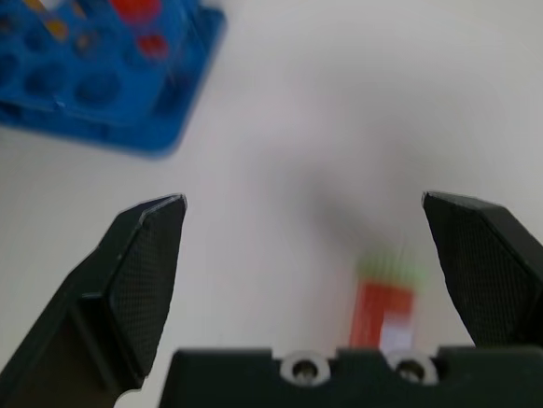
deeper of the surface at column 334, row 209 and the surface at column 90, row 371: the surface at column 334, row 209
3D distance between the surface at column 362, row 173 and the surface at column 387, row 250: 48 millimetres
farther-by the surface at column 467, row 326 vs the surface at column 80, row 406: 22 millimetres
